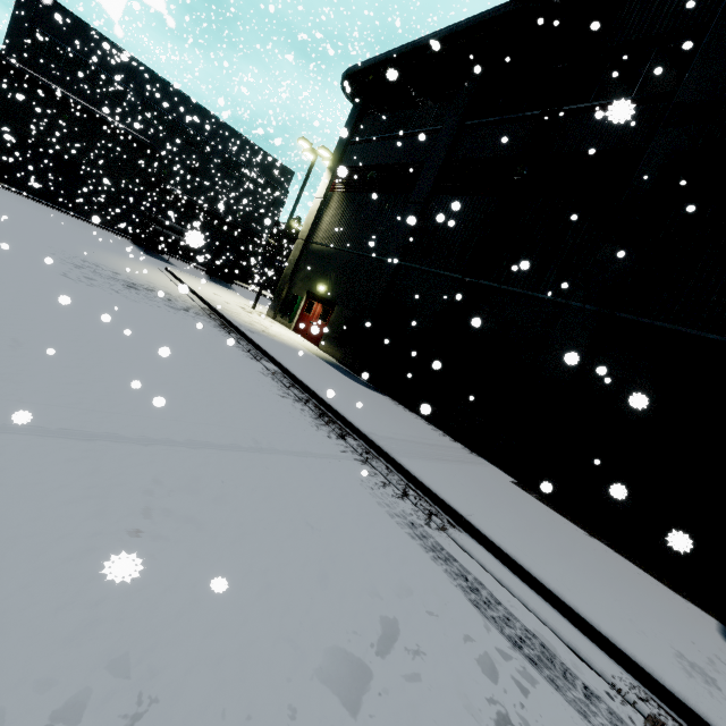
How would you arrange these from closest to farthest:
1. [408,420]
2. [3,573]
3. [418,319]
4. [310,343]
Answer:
[3,573]
[408,420]
[418,319]
[310,343]

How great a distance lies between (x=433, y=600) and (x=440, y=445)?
5940 millimetres

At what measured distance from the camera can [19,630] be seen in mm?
2113

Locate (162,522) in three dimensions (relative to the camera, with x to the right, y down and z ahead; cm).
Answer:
(-184, 147, 334)

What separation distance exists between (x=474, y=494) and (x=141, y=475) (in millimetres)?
5756

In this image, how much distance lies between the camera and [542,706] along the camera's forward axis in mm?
3242

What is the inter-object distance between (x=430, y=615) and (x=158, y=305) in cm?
1242

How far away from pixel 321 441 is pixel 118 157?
1612 inches

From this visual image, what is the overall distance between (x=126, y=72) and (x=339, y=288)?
111 feet

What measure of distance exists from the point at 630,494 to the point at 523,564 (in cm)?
482

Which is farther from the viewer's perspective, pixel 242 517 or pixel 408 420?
pixel 408 420

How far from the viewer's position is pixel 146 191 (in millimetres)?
36594

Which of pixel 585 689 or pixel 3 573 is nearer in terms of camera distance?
pixel 3 573

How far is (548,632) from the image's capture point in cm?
431

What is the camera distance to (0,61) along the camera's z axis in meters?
27.6

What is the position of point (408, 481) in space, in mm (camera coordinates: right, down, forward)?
(850, 2194, 6719)

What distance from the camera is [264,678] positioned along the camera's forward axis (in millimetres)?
2441

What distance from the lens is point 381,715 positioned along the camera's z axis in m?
2.55

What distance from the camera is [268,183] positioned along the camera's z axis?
43.3 meters

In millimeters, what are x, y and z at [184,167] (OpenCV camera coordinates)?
(-18580, -20350, 37750)

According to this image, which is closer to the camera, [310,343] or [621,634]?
[621,634]

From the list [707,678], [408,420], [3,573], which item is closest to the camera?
[3,573]

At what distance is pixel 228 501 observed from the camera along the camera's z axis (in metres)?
4.04
